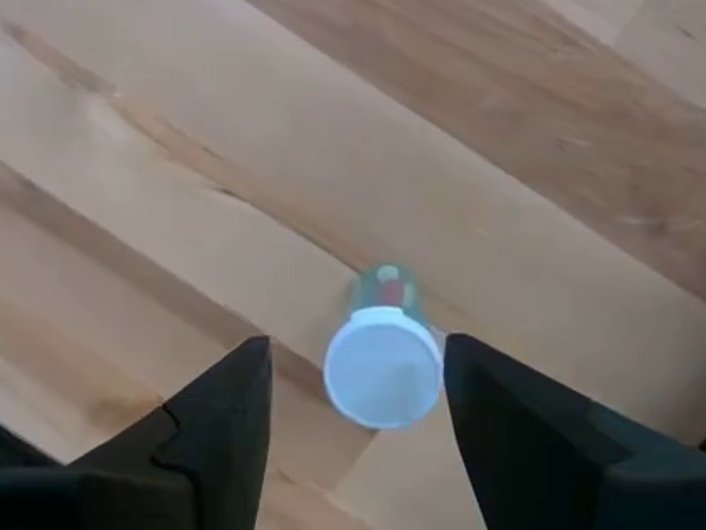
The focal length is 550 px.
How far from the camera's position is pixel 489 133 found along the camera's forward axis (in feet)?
0.552

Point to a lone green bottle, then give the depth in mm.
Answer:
(384, 369), 120 mm

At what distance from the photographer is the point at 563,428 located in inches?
2.73

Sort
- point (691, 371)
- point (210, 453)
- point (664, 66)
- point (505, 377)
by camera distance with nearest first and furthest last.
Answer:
point (210, 453) → point (505, 377) → point (664, 66) → point (691, 371)

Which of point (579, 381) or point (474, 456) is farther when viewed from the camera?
point (579, 381)

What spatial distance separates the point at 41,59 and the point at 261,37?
73 mm

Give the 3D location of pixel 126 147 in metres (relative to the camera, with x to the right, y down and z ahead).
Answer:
(-0.075, -0.039, 0.175)

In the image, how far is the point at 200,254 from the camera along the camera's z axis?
18.3 cm

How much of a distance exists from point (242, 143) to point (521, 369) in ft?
0.386

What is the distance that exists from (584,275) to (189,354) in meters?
0.136

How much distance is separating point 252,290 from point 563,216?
0.103 metres

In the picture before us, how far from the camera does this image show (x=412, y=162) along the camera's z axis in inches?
6.76

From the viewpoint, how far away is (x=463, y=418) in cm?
9.7

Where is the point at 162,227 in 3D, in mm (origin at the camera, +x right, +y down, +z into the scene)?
(-65, -13, 181)

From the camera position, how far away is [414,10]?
0.161m

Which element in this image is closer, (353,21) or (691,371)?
(353,21)

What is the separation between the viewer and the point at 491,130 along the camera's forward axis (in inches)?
6.61

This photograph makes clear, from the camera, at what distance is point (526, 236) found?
0.176 m
